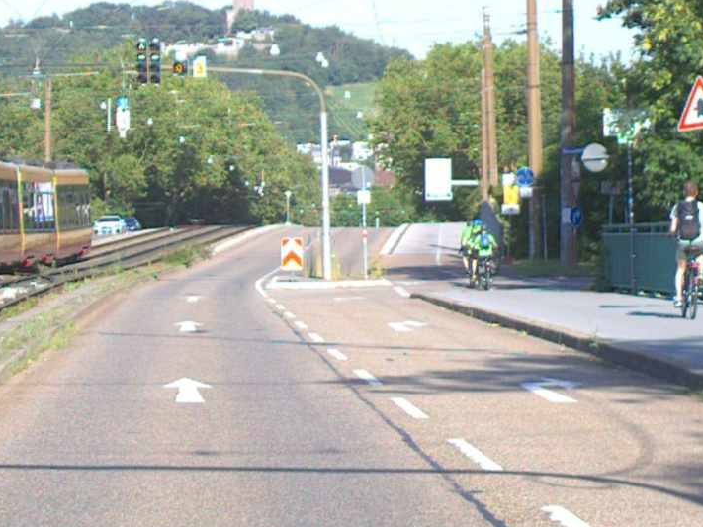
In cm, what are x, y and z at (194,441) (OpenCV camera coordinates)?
(-113, 128, 2437)

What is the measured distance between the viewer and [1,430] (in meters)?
25.6

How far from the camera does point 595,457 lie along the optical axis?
915 inches

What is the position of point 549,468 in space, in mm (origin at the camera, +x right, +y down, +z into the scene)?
(1284, 1320, 22098)

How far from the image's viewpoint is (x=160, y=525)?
17.4 m

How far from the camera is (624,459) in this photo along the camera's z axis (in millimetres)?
22888

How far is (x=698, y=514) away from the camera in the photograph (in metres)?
18.7

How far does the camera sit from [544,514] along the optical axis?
18.5 m

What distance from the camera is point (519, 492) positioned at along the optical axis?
20023mm

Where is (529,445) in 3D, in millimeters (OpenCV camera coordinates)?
(1272, 1294, 24284)

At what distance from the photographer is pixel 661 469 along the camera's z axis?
21967 mm

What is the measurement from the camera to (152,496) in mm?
19389
